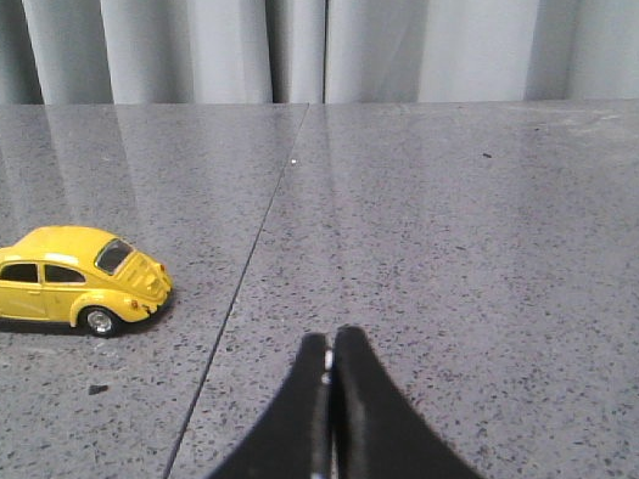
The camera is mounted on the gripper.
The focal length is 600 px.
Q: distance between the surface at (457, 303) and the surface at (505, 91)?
438mm

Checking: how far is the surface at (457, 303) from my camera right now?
300mm

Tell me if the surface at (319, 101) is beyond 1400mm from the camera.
no

